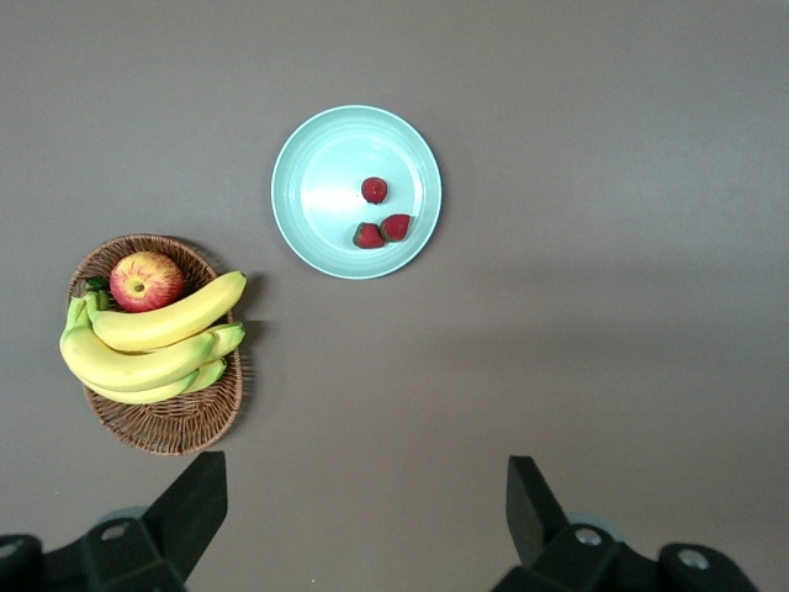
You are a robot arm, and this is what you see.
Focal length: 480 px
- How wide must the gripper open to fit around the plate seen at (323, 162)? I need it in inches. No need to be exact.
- Around 8 in.
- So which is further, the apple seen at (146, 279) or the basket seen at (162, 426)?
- The basket.
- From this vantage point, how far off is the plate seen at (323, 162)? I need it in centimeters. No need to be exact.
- Around 57 cm.
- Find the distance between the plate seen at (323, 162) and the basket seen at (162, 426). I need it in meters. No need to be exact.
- Around 0.39 m.
